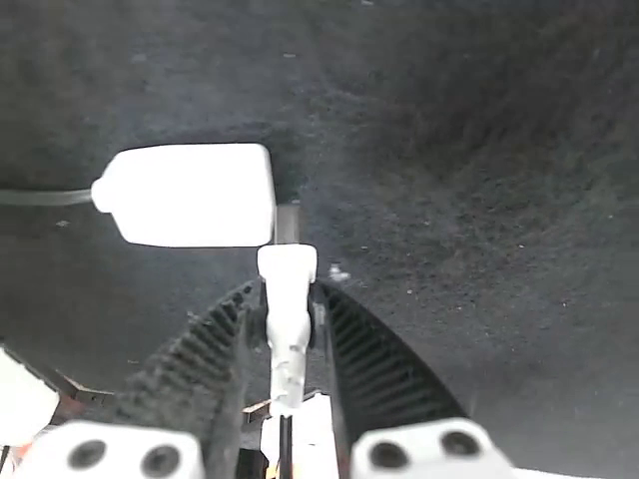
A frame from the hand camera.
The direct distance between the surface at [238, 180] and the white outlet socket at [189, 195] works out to 0.016 metres.
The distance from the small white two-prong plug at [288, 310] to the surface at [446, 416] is 0.054 metres.
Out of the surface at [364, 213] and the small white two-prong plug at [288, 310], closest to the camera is the small white two-prong plug at [288, 310].
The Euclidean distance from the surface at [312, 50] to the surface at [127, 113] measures 0.060 metres.
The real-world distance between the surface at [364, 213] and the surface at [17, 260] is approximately 0.142 metres.
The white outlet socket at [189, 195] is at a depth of 0.139 metres.
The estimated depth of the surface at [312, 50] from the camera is 0.125 metres.
